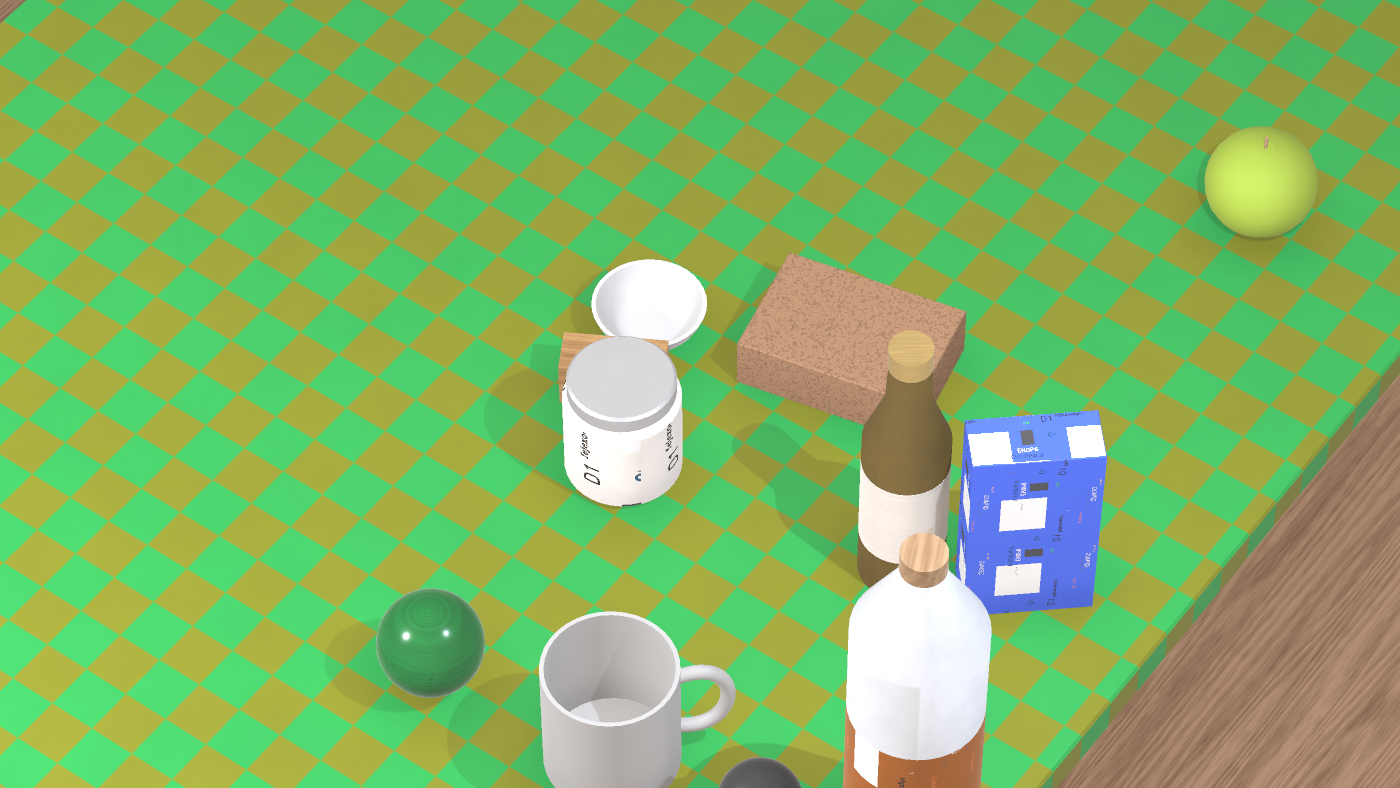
<question>In this picture, how far from the camera is the bottle at (917, 676) in metres?</question>
<answer>2.98 metres</answer>
<question>need distance the spot at pixel (342, 328) to the box at (839, 338)
Give it in metres.</question>
<answer>0.36 metres</answer>
<question>Estimate depth: the jar at (622, 421). Give it in metres.</question>
<answer>3.29 metres</answer>
